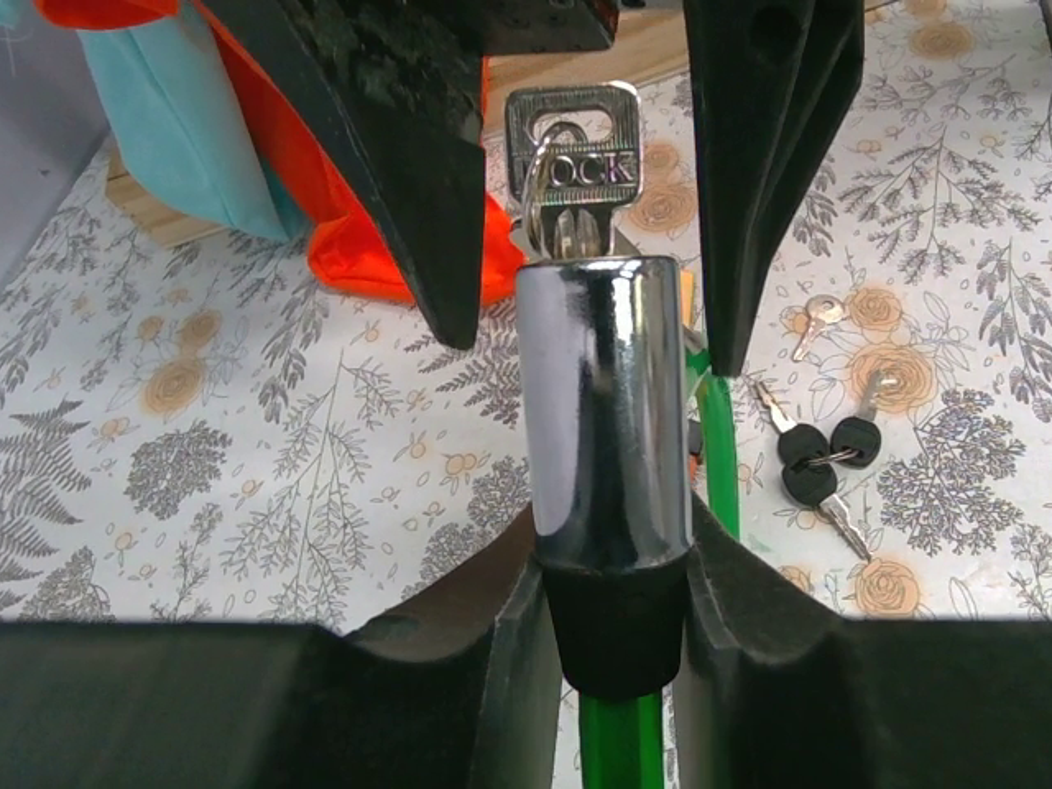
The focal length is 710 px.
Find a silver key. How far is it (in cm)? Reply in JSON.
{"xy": [834, 508], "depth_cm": 31.6}
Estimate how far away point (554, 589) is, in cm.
9.4
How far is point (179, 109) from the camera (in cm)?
34.5
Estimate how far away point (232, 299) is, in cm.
45.2
